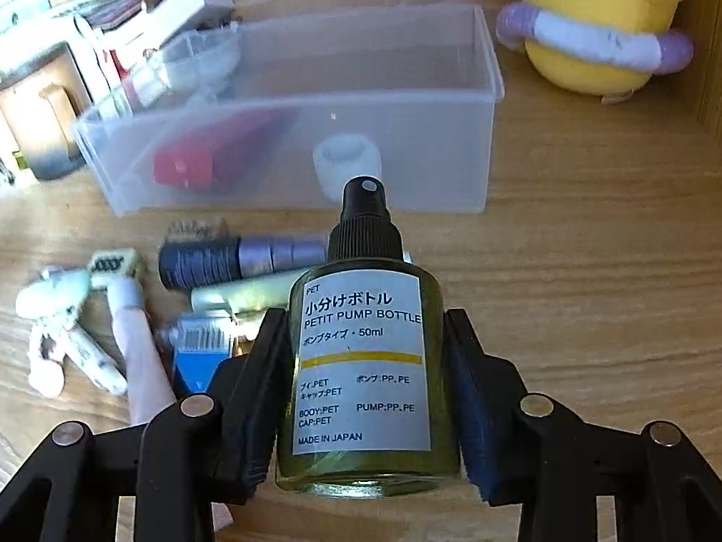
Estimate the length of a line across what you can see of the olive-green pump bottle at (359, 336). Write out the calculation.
Actual span ~ 3.4 cm
Edge pixels: (290, 335), (442, 339)
Apparent span = sqrt((442 - 290)**2 + (339 - 335)**2) = 152 px
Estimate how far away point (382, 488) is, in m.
0.082
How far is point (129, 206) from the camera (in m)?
0.280
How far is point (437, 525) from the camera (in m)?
0.119
